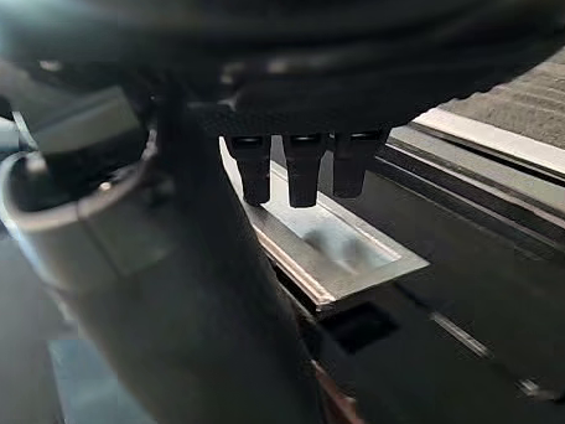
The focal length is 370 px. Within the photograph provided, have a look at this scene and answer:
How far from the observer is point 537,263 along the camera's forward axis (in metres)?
0.246

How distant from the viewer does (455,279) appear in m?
0.232

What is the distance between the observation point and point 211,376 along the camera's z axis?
6.1 cm

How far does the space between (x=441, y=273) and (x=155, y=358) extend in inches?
8.55

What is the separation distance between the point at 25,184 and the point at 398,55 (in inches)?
2.08

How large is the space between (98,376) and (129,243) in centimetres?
11.6

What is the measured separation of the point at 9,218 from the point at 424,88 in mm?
62

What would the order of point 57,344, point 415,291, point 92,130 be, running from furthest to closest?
point 415,291 → point 57,344 → point 92,130

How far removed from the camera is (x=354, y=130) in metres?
0.076

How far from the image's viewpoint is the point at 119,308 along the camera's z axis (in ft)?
0.172

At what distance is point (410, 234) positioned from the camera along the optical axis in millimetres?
269

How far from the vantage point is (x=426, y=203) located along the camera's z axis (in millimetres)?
304

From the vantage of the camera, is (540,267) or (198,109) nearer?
(198,109)

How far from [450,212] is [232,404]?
27.1 centimetres

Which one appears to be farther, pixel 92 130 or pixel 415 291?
pixel 415 291

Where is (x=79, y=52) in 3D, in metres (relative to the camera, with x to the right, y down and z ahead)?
(-0.026, -0.020, 0.050)

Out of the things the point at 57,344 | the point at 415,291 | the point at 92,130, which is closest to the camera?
the point at 92,130

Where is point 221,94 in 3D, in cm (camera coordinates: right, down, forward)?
(-0.9, -1.7, 5.7)

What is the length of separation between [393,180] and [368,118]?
277 mm

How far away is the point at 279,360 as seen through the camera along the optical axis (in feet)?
0.227

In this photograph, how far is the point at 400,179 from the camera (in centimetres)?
33.7

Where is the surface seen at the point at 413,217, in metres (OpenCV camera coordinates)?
(0.100, 0.005, 0.287)

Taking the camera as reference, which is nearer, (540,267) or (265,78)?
(265,78)
